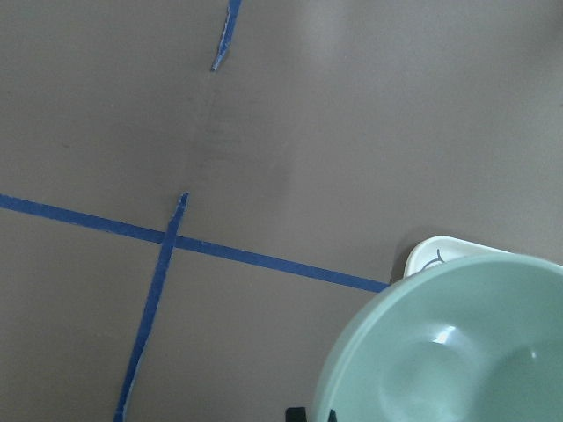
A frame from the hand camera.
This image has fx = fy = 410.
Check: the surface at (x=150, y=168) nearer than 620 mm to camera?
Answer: Yep.
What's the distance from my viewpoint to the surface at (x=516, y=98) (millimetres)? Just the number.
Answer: 406
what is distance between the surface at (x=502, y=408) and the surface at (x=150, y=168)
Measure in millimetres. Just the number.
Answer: 279
